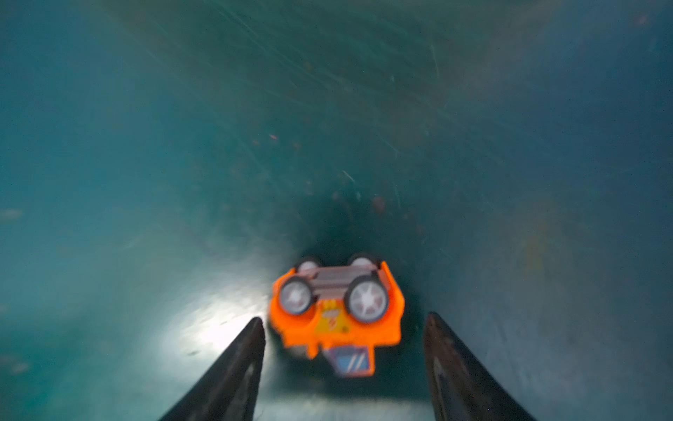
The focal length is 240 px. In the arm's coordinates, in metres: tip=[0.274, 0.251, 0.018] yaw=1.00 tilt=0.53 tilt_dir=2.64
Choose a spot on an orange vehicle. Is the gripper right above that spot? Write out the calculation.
Orange vehicle: pixel (337, 309)
Going straight down, the gripper lands at: (335, 328)
Offset right in the picture ≈ 0.001 m
Offset up in the picture ≈ 0.014 m
Picture right, in the arm's axes = (cos(yaw), sin(yaw)) = (cos(1.00), sin(1.00)) = (0.540, 0.841)
Picture up, in the arm's axes = (-sin(yaw), cos(yaw)) = (-0.841, 0.540)
Move = offset right × picture right + offset up × picture up = 0.001 × (0.540, 0.841) + 0.014 × (-0.841, 0.540) = (-0.011, 0.008) m
New position = tip + move = (0.274, 0.251) + (-0.011, 0.008) = (0.263, 0.259) m
Distance to move = √((-0.011)² + 0.008²) = 0.014 m
Lined up (within 0.02 m)? 0.014 < 0.02, so yes
